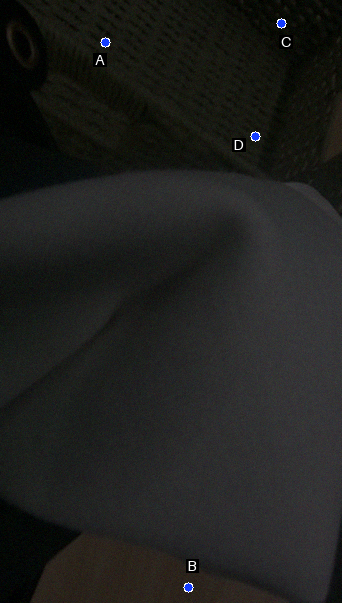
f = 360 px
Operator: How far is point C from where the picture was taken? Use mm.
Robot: 342
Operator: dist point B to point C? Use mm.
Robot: 503
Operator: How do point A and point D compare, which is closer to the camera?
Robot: point A
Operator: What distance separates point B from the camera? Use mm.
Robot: 277
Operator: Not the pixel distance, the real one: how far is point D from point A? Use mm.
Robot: 155
